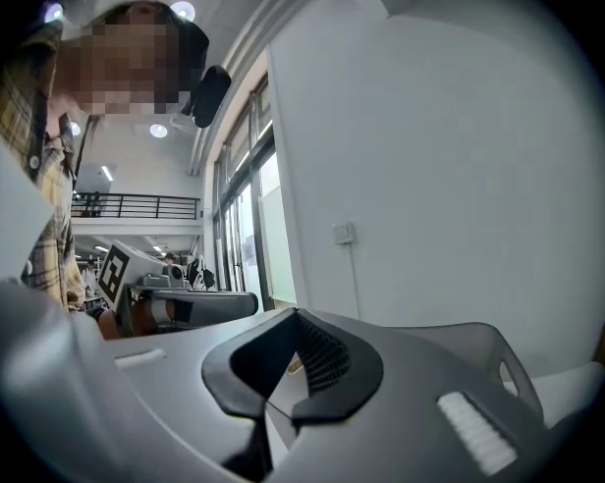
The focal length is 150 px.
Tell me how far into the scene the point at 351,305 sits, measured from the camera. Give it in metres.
Approx. 0.607 metres.

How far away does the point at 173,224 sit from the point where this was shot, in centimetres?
Approx. 391.4 centimetres.

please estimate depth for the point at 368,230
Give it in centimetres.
Approx. 54.9 centimetres.

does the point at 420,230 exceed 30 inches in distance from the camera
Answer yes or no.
No.

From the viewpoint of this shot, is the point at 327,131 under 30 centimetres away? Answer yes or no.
No.

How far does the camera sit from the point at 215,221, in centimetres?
Approx. 382.5 centimetres.

